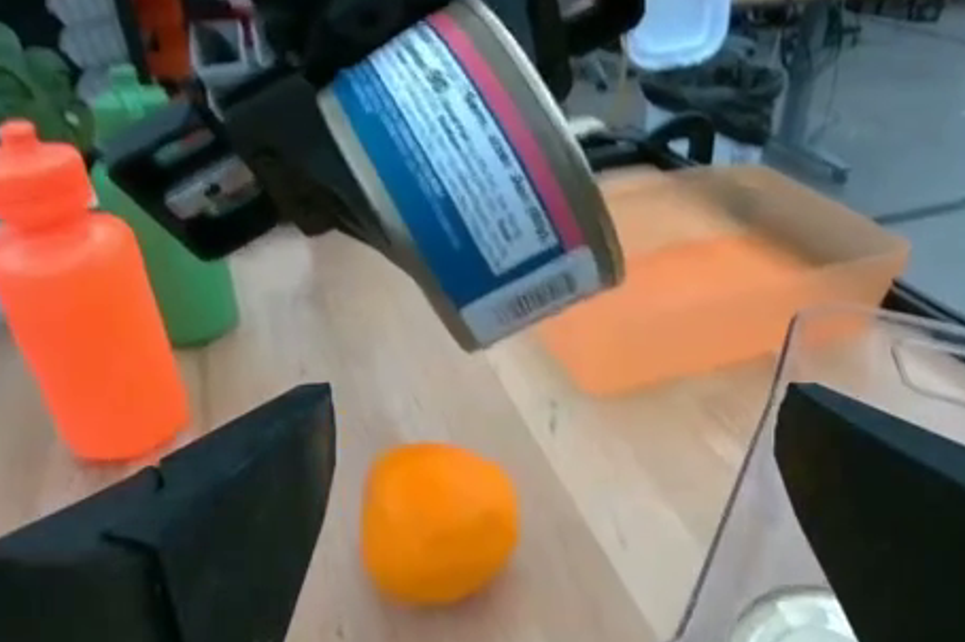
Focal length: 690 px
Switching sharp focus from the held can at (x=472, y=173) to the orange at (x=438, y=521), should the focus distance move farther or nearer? farther
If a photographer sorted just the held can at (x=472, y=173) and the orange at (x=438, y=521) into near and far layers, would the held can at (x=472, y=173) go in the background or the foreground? the foreground
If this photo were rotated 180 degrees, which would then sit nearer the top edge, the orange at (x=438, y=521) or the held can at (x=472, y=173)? the orange
